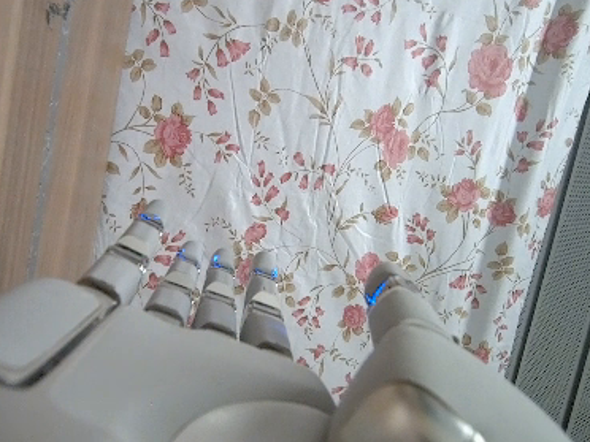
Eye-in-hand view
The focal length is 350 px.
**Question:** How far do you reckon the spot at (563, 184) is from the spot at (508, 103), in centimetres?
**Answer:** 103.7 cm.

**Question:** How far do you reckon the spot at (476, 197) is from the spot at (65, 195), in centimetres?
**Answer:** 68.9 cm.

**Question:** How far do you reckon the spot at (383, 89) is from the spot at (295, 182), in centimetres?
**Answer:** 21.0 cm.

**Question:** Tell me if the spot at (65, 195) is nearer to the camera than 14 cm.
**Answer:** No.

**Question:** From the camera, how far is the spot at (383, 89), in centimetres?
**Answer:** 65.6 cm.

